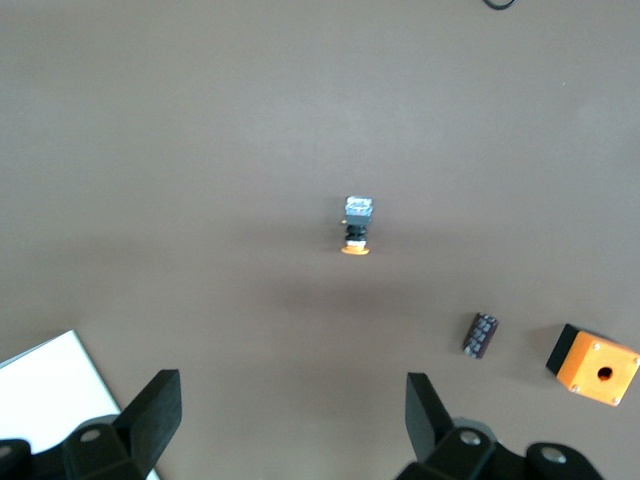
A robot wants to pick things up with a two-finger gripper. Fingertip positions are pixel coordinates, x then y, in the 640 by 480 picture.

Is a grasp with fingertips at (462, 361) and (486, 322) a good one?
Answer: No

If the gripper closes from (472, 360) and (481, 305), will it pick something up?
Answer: Yes

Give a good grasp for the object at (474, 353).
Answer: [[467, 358], [491, 308]]

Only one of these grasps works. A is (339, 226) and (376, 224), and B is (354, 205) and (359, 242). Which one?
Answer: A

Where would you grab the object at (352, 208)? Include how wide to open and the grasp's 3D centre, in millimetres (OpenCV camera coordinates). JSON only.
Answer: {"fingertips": [[338, 223], [375, 225]], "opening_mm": 53, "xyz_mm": [50, -25, 556]}

